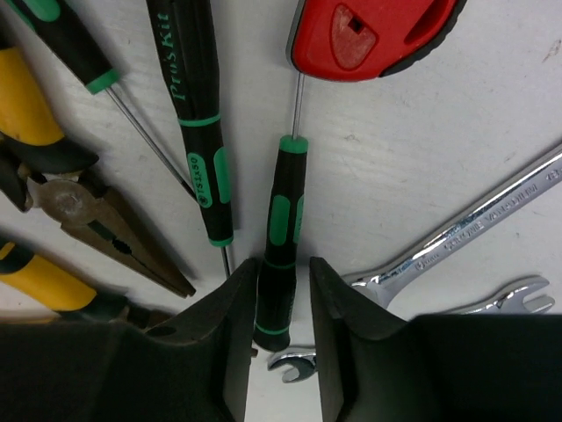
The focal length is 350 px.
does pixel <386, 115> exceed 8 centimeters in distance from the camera yes
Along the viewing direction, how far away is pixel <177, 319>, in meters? 0.083
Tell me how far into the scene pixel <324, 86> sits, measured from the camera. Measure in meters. 0.114
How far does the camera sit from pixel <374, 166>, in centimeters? 13.0
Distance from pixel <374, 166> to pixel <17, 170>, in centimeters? 12.1
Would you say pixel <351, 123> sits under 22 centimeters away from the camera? yes
